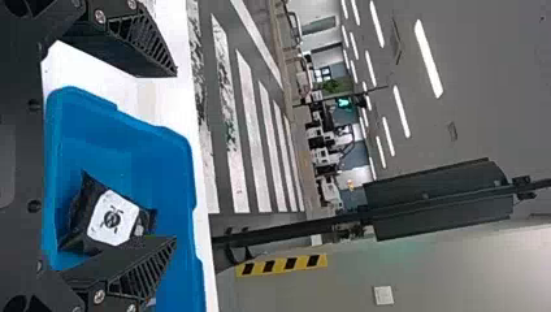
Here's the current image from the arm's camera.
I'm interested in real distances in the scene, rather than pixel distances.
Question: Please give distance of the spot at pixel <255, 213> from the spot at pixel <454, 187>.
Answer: 220 cm

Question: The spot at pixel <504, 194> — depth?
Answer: 140 cm

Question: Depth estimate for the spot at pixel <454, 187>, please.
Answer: 152 cm

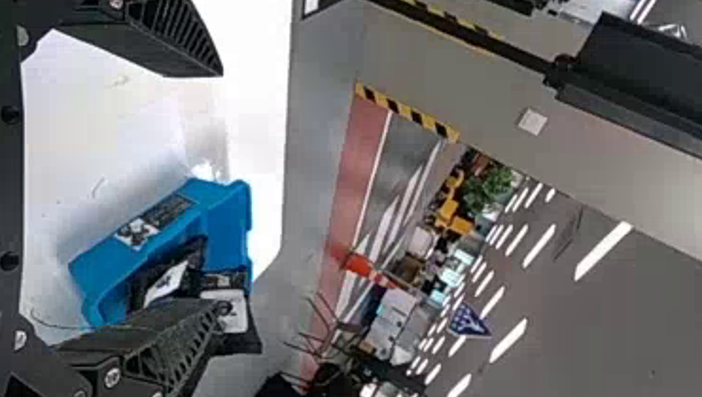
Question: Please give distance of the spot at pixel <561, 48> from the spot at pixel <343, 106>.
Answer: 143 cm

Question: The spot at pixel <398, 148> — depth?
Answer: 481 cm

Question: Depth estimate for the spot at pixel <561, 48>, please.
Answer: 225 cm

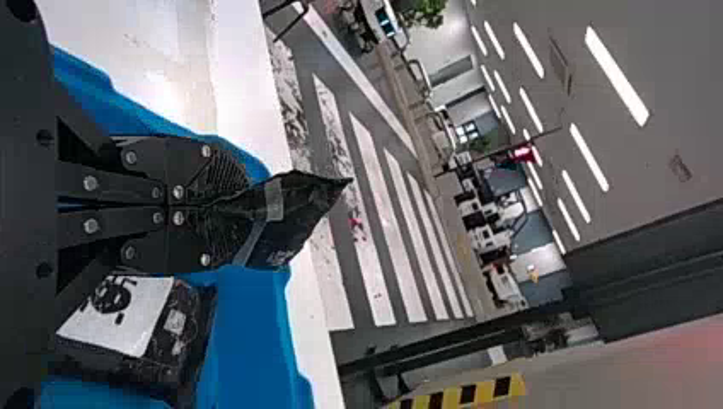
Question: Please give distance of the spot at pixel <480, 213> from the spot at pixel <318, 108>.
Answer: 687 cm

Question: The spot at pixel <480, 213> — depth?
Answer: 911 cm

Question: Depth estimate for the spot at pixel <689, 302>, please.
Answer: 124 cm

